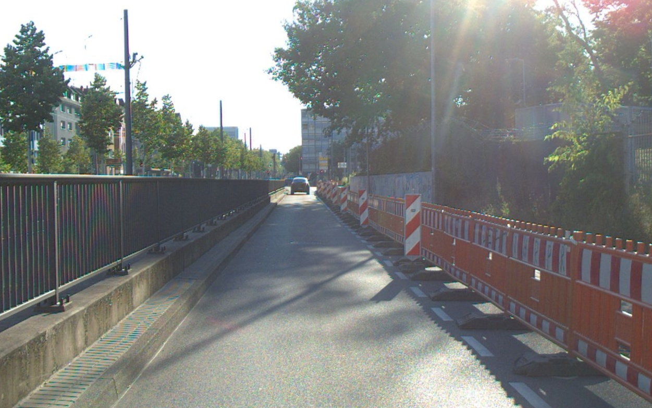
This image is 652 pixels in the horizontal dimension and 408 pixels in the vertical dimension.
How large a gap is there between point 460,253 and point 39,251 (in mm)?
7207

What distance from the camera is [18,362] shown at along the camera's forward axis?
511 centimetres

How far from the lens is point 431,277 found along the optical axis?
44.1 ft

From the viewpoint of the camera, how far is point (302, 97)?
64.7 m

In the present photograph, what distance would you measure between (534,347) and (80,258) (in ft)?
14.0

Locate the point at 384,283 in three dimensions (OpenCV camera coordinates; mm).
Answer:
(900, 1164, 13021)

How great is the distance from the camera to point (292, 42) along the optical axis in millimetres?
63062

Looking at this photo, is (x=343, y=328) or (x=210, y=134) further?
(x=210, y=134)

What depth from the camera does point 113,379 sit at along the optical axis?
236 inches

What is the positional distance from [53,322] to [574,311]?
4.23 meters

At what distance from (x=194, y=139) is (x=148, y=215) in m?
57.3

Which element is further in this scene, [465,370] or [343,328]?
[343,328]

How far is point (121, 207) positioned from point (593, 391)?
16.7 ft

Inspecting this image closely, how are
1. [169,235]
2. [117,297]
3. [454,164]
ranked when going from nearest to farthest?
1. [117,297]
2. [169,235]
3. [454,164]

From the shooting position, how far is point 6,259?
5459 mm

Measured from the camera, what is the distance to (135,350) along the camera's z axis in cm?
698

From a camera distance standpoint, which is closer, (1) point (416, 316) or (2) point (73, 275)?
(2) point (73, 275)

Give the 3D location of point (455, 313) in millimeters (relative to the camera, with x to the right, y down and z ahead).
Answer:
(1560, 1257, 10210)

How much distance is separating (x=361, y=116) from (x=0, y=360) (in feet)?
162

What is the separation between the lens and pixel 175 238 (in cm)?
1278

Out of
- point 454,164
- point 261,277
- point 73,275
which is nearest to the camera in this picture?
point 73,275

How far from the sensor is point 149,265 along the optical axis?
10.0 meters

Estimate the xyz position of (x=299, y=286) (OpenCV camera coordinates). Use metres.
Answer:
(-0.40, 1.17, 12.60)
